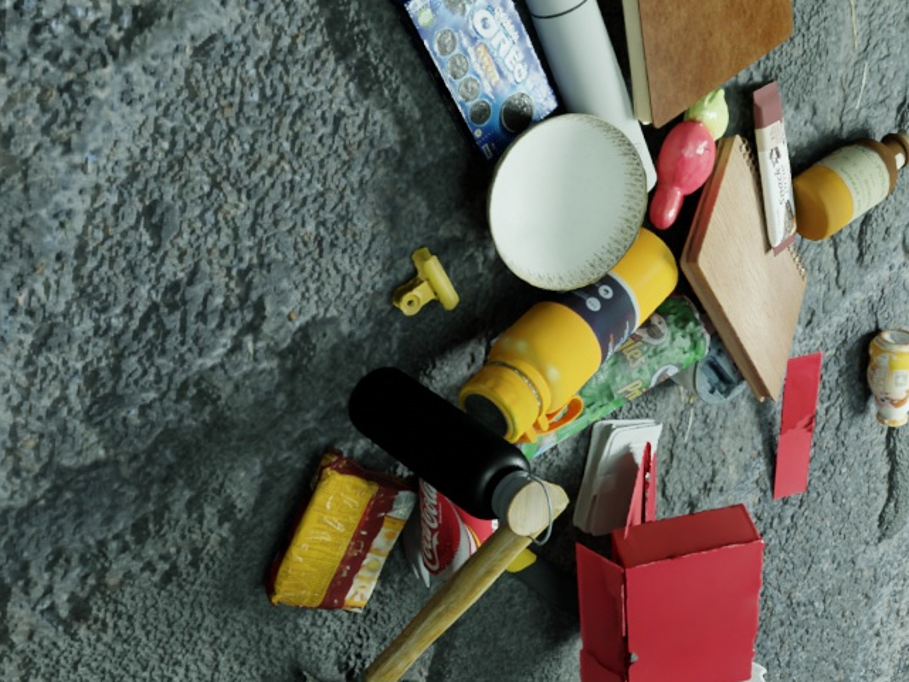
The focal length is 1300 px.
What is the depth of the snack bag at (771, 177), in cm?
123.4
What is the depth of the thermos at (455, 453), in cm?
98.9
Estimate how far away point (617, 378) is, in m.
1.126
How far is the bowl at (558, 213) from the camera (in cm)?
105.5
